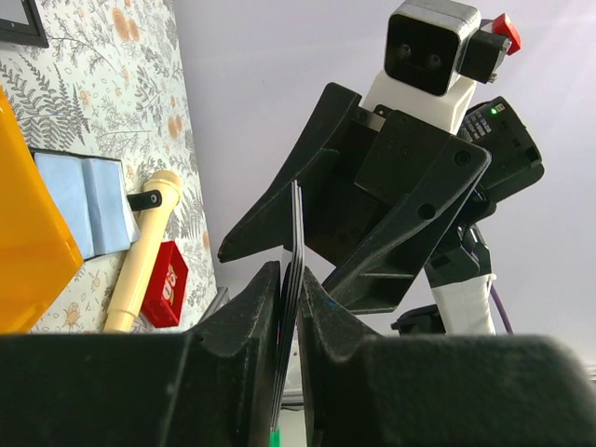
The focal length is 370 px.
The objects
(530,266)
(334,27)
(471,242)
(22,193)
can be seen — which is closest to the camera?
(22,193)

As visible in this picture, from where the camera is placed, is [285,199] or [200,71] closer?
[285,199]

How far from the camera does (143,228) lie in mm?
439

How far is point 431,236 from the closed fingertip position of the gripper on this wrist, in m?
0.09

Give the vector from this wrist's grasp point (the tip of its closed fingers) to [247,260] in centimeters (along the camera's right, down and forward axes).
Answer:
(-10.1, 6.0, 70.4)

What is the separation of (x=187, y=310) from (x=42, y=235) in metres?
0.43

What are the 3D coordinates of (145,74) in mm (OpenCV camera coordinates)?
(-218, -228, 542)

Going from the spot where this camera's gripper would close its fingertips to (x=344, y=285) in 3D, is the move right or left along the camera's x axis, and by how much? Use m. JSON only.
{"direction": "right", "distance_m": 0.026}

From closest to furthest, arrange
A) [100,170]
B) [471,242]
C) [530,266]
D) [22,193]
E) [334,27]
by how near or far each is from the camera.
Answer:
1. [22,193]
2. [471,242]
3. [100,170]
4. [334,27]
5. [530,266]

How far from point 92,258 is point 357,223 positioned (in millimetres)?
278

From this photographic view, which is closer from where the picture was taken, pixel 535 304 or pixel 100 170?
pixel 100 170

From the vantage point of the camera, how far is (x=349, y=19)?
73.8cm

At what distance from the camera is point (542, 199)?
0.76m

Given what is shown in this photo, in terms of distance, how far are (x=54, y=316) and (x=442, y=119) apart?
0.33 meters

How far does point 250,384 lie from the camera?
0.06m

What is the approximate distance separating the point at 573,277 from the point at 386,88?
83.1 centimetres

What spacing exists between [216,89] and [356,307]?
27.44 inches

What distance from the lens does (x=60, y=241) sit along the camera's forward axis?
8.37 inches

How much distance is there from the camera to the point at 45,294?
0.755ft

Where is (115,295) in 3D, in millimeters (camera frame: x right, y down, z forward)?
(-185, 73, 383)

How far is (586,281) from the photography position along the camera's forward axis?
2.623 feet

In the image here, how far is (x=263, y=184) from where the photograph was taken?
2.663 feet

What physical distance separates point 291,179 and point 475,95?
26.59 inches

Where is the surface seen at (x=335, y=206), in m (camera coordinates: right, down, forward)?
(0.028, -0.013, 0.233)

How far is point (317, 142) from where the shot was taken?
211 millimetres

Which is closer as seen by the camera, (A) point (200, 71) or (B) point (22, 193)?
(B) point (22, 193)

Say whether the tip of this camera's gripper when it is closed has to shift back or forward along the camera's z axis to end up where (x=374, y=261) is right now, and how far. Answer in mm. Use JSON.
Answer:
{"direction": "forward", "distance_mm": 30}
